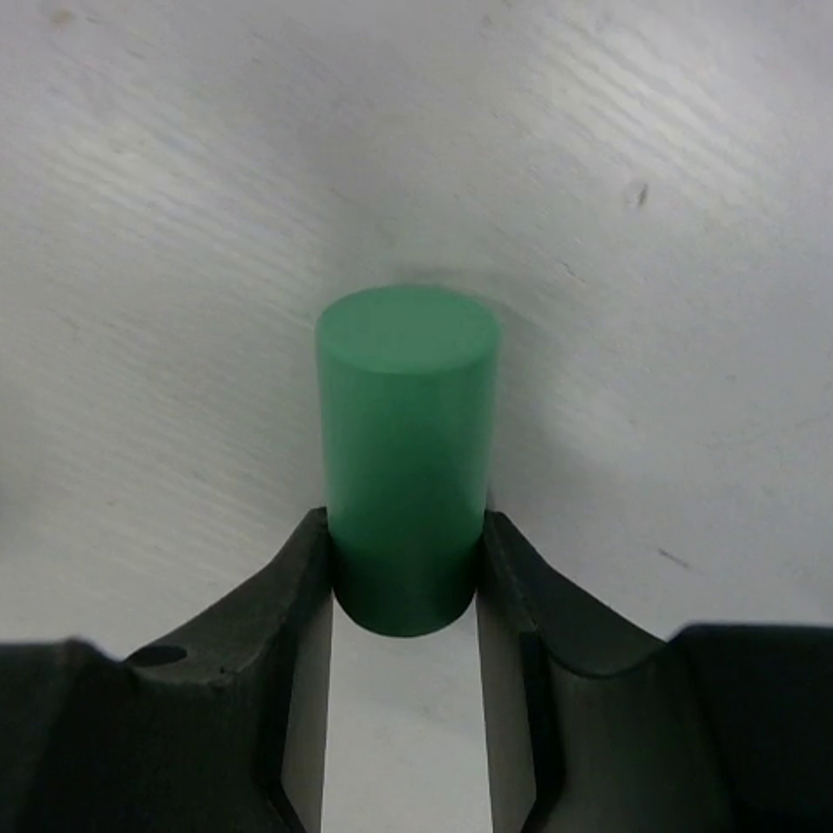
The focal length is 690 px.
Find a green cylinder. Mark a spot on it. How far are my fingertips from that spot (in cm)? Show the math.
Where the fingertips would meet: at (411, 509), depth ≈ 14.9 cm
Green cylinder: at (406, 354), depth ≈ 10.0 cm
Forward = object depth - fingertip depth = 10.0 - 14.9 = -4.9 cm
Right of the fingertips ≈ 0.0 cm
Down from the fingertips ≈ -2.8 cm
Distance = √(forward² + right² + down²) = √((-4.9)² + 0.0² + (-2.8)²) = 5.6 cm
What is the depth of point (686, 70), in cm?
10.4
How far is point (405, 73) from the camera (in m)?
0.107
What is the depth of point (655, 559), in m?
0.147
